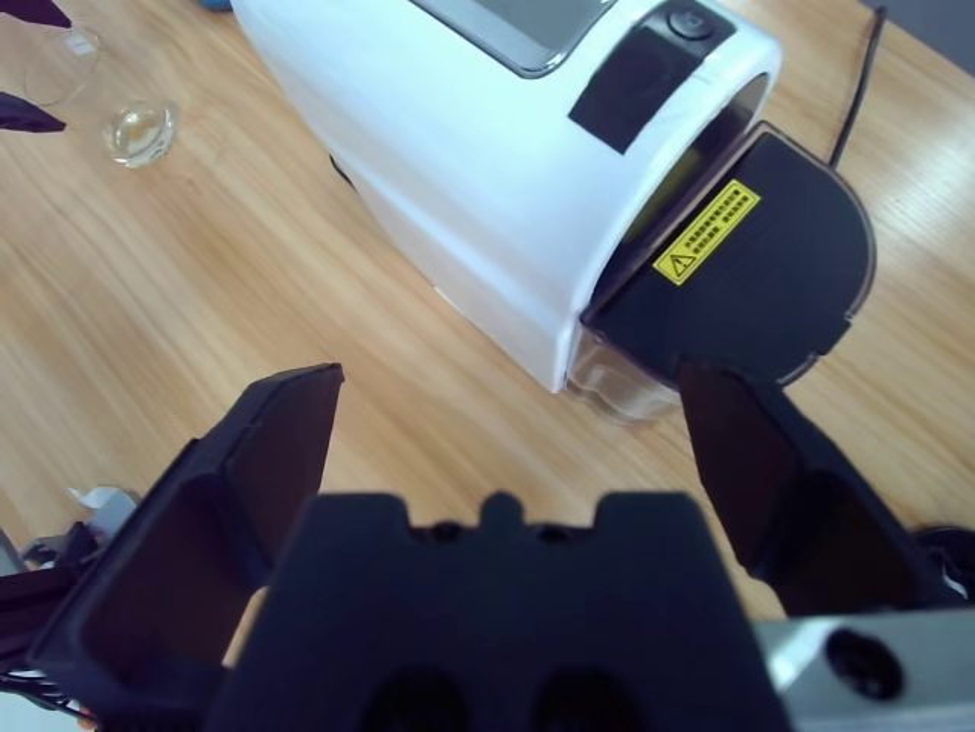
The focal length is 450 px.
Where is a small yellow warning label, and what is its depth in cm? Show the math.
Pixel: (733, 205)
Edge pixels: (666, 275), (747, 189)
Apparent size = √((747 - 666)² + (275 - 189)²) = 118 px
Actual size ≈ 4.5 cm
Depth = focal length × actual size / apparent size = 450 × 4.5 / 118 = 17.2 cm
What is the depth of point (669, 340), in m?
0.161
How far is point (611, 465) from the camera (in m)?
0.320
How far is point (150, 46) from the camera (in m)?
0.425
